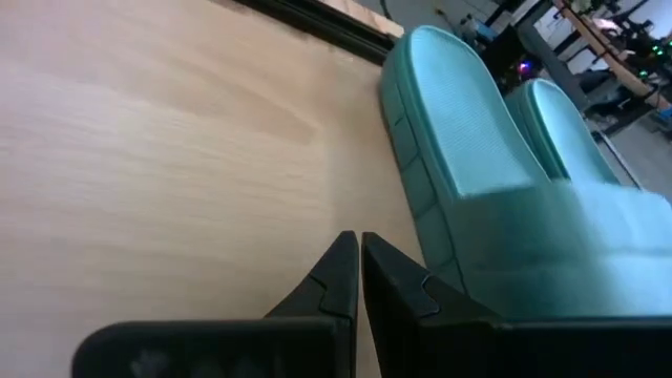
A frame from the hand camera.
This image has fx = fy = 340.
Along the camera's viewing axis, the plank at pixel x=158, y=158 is 11.1 centimeters out.
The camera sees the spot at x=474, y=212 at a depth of 12.4 centimeters.
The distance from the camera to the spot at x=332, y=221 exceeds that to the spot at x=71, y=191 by 3.8 centimeters.
